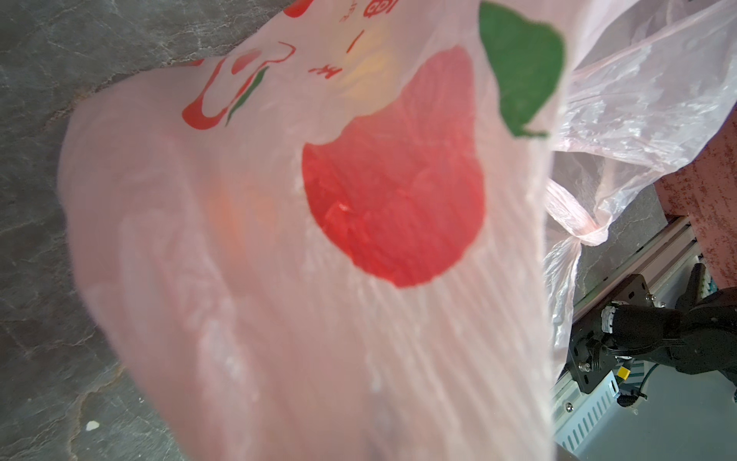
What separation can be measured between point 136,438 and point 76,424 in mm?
36

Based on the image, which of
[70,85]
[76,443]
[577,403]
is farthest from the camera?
[577,403]

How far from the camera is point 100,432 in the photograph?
6.83 inches

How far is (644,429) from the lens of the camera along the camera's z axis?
36.4cm

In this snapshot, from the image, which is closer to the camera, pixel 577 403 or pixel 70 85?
pixel 70 85

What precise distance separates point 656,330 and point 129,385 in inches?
20.36

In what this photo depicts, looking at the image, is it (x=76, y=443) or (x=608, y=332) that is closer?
(x=76, y=443)

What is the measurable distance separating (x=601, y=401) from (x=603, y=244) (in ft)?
0.66

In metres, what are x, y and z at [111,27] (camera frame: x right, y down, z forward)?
(-0.202, -0.149, 0.205)

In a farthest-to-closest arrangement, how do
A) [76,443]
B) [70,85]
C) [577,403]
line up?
[577,403] > [70,85] > [76,443]

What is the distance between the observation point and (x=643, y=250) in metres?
0.43

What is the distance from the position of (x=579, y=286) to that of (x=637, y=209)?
7.94 inches

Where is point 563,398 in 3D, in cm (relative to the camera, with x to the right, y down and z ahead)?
(24.2, 19.5, 31.7)

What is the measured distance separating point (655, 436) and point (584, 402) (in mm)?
160

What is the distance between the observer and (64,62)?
0.19m

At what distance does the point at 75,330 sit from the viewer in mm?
176

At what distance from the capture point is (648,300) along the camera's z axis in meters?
0.39

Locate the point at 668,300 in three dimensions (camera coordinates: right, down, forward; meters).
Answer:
(0.498, 0.111, 0.425)

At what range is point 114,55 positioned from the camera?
203mm

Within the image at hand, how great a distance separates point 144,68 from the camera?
0.21 metres

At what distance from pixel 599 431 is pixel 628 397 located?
0.257ft

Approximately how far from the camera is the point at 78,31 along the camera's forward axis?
197mm

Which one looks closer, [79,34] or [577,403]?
[79,34]
